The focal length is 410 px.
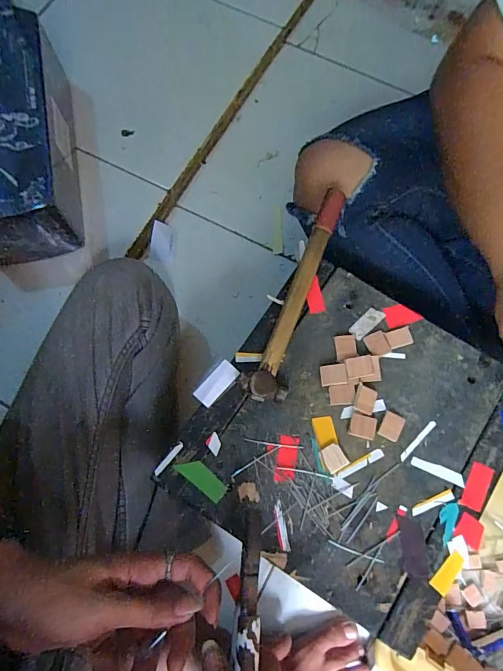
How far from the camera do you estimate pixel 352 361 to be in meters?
0.39

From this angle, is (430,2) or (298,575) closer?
(298,575)

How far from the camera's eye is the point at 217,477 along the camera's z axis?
0.36 meters

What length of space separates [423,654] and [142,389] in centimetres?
46.8

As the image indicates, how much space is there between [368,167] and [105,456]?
0.43 m

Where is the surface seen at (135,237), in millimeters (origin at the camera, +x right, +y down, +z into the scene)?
(-178, -142, 683)

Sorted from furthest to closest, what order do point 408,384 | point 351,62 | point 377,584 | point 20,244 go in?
point 351,62, point 20,244, point 408,384, point 377,584

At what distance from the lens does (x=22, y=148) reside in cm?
58.8

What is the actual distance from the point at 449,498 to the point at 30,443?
430mm

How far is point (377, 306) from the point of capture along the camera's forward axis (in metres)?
0.42

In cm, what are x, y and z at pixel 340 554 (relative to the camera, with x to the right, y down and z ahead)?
(7.9, 19.6, 33.4)

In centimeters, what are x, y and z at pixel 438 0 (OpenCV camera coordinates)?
(35.9, -61.3, 84.0)

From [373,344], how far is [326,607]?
1.168ft

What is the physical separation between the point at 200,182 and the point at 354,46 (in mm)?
397

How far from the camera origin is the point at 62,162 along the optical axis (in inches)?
26.50

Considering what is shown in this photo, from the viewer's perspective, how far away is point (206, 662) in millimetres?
264

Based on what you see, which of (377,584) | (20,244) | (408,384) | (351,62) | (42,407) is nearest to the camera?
(377,584)

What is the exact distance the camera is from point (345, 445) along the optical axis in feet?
1.21

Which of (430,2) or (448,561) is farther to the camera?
(430,2)

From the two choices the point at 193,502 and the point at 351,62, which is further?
the point at 351,62

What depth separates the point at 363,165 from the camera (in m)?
0.46

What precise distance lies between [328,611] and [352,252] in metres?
0.45

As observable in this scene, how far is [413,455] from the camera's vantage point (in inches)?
14.30
